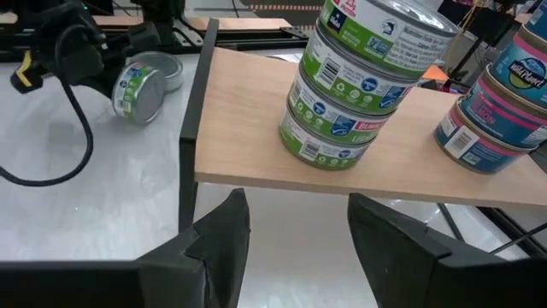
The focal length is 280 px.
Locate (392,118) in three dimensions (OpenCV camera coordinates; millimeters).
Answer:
(136, -43, 325)

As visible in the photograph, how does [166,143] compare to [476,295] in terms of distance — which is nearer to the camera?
[476,295]

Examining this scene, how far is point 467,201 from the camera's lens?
0.265 meters

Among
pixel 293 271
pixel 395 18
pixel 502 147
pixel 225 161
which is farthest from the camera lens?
pixel 293 271

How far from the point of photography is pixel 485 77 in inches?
10.32

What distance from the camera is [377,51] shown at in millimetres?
162

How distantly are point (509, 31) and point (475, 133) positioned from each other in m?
3.126

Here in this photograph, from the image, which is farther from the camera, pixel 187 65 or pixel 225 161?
pixel 187 65

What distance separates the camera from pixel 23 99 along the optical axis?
16.03 inches

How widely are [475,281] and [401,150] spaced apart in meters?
0.260

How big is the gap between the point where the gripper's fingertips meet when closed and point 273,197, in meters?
0.290

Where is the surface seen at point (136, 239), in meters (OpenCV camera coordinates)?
(-0.159, 0.095, 0.309)

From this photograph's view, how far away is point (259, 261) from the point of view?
12.80 inches

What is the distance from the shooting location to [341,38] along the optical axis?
169 mm

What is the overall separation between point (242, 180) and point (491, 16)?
340.9 centimetres

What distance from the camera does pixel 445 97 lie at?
0.397 meters

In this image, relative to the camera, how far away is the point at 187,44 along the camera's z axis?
1.937 ft

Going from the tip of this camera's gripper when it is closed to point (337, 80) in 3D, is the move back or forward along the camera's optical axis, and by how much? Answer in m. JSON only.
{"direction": "forward", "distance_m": 0.075}

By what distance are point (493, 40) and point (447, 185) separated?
10.464ft

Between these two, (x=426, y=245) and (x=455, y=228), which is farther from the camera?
(x=455, y=228)

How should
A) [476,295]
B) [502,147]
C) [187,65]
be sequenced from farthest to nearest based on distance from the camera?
[187,65] → [502,147] → [476,295]

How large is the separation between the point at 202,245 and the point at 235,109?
0.215m

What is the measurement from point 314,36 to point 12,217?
0.359 m

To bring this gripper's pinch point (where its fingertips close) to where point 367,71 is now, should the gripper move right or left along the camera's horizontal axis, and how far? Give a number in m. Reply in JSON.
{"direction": "right", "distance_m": 0.046}

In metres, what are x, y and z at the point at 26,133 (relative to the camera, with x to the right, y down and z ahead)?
(-0.337, -0.029, 0.366)

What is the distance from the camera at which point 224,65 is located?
12.40 inches

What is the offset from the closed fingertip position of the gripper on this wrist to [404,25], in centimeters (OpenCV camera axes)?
(5.9, -8.9, 4.0)
